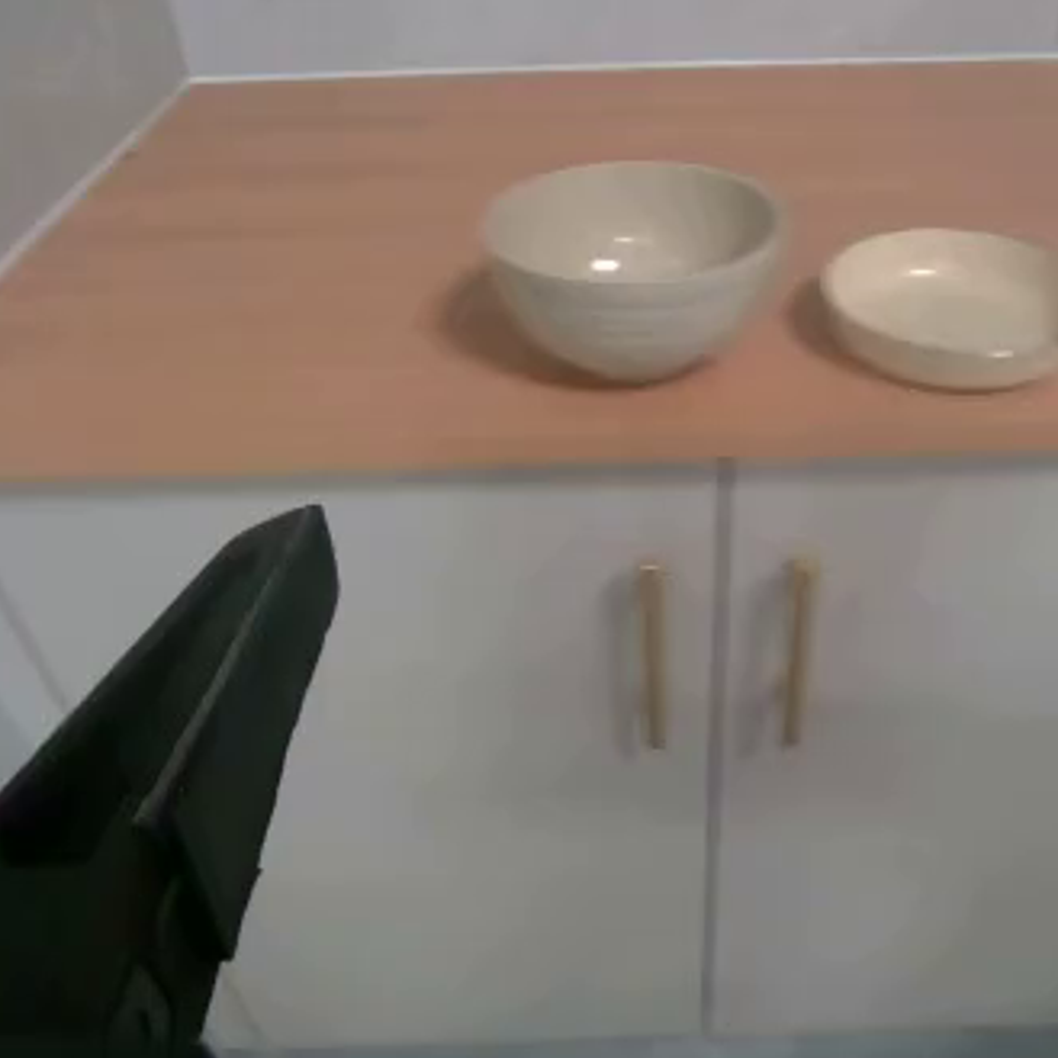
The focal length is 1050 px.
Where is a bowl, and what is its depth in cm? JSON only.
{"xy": [635, 246], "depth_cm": 55.2}
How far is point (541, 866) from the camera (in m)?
0.76
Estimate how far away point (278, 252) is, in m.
0.64
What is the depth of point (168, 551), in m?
0.54
